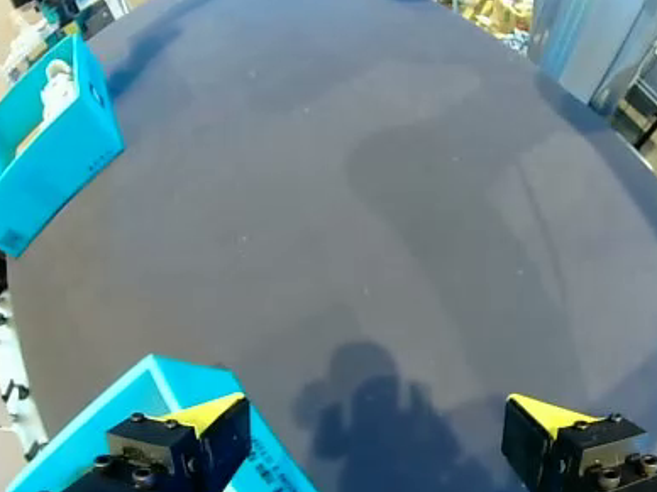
Measured from the camera, the spot at pixel x=378, y=435 is 31.3 centimetres away.
The estimated depth of the spot at pixel x=337, y=161 from the camera is 44.2 centimetres.
The segment joining the spot at pixel x=378, y=435 and the spot at pixel x=300, y=54 has a length of 56.6 centimetres.
The estimated depth of the spot at pixel x=314, y=174 from the camera is 43.9 centimetres.
The real-world distance between the spot at pixel x=314, y=174 and the spot at pixel x=429, y=320 is approximately 22.2 centimetres.
The range from the camera to the spot at pixel x=300, y=54 is 54.3 centimetres.
The estimated depth of the spot at pixel x=429, y=320 from the camera is 35.1 centimetres.
